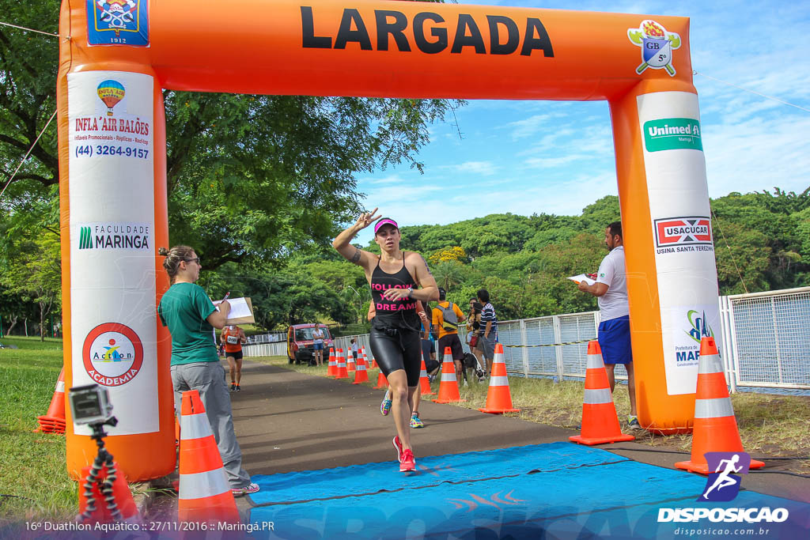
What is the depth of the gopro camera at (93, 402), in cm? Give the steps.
Edge pixels: (69, 405), (112, 405)
Real span ≈ 14.7 cm
Apparent span = 112 − 69 = 43 px
Focal length ≈ 680 px
Distance from the camera = focal length × real span / apparent span = 680 × 14.7 / 43 = 232.5 cm
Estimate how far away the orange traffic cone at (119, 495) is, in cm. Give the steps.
Edge pixels: (105, 467), (105, 522)
Real span ≈ 23.4 cm
Apparent span = 522 − 467 = 55 px
Distance from the camera = focal length × real span / apparent span = 680 × 23.4 / 55 = 289.3 cm
